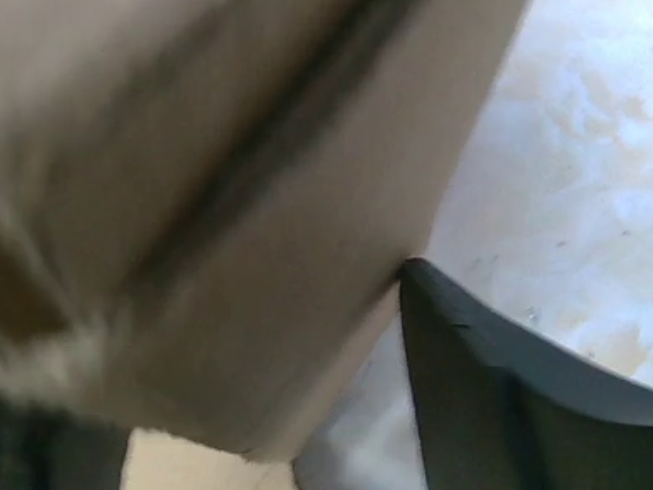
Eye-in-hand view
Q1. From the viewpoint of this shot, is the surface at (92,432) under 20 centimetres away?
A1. Yes.

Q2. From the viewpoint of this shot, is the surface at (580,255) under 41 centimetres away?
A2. Yes.

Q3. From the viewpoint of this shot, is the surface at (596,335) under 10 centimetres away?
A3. No.

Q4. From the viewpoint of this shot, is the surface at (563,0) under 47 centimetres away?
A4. Yes.

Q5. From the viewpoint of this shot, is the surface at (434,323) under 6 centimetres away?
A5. No.

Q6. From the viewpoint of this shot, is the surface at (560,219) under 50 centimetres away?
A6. Yes.

